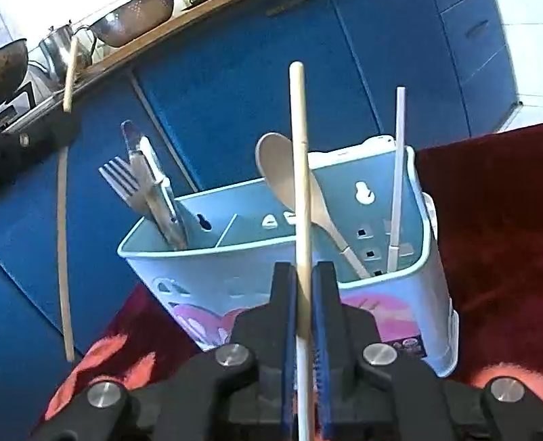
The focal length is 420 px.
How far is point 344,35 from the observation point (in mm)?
872

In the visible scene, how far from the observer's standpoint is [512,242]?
0.30 metres

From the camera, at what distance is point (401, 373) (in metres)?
0.08

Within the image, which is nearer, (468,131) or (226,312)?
(226,312)

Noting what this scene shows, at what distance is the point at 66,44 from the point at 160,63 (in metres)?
0.43

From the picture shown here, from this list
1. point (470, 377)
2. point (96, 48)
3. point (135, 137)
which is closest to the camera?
point (470, 377)

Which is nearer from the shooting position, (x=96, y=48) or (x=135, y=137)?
(x=135, y=137)

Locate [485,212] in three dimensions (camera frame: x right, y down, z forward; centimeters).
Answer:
(19.3, -0.4, 34.1)

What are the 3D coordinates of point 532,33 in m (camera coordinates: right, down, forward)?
(0.944, -0.655, 1.173)

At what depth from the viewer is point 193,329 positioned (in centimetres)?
28.6

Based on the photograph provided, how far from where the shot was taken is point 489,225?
325 millimetres

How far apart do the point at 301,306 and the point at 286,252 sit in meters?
0.08

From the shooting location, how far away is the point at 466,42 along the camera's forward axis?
3.714ft

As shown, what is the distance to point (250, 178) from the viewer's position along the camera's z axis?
83.8 cm

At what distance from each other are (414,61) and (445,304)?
3.147ft

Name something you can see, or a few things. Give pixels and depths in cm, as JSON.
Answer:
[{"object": "pale chopstick", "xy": [298, 160], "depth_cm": 14.1}, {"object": "white stick", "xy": [397, 173], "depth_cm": 21.4}]

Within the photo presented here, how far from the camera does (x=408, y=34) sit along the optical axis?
38.68 inches

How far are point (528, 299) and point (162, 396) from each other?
0.27 m
